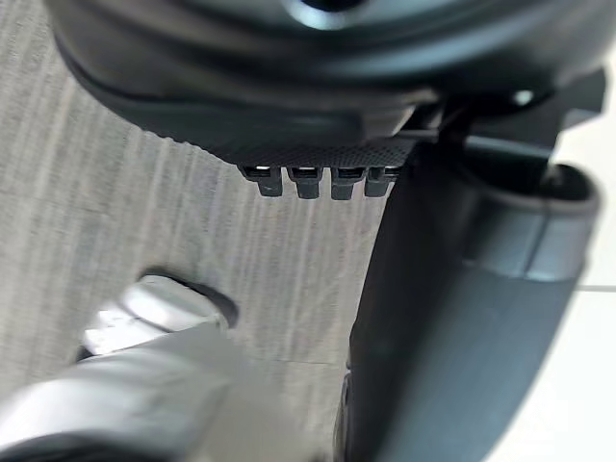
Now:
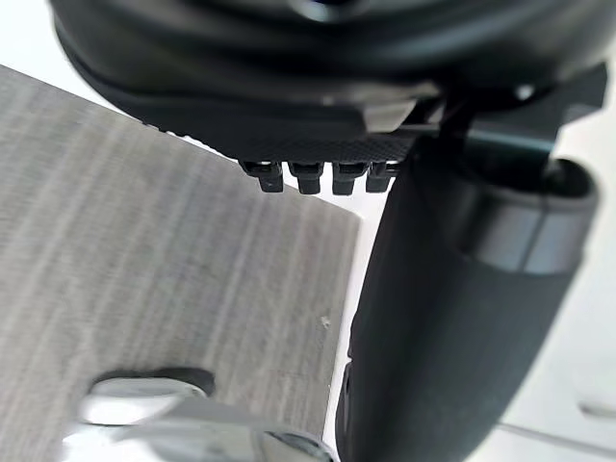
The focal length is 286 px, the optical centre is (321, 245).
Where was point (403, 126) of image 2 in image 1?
on the gripper
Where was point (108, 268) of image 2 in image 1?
[212, 184]
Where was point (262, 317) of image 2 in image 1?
[337, 229]
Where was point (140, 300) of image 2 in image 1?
[241, 213]
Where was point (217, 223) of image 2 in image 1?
hidden
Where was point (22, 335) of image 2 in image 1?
[154, 242]
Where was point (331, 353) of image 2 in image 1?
hidden
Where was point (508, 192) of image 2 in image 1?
on the gripper
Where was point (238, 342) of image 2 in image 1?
[320, 250]
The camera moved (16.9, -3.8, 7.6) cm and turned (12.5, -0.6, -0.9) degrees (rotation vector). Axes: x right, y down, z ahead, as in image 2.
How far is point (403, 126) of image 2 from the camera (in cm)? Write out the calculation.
Same point in image 1: it moves with the camera, so can't triangulate
Depth ≈ 5.3 cm
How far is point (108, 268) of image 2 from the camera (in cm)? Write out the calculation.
Same point in image 1: (212, 184)
Lens distortion: small
Corrected for the turn = (212, 184) rotated by (-12.5, 0.6, 0.9) degrees = (218, 246)
Parallax in x = 218 - 108 = 110 px
Pixels from centre = 218 - 321 = -103 px
Depth = (focal length · move right - pixels from centre · move ahead) / parallax = (286 · 16.9 - (-103) · 7.6) / 110 = (4833.4 - (-782.8)) / 110 = 5616.2 / 110 = 51.1 cm
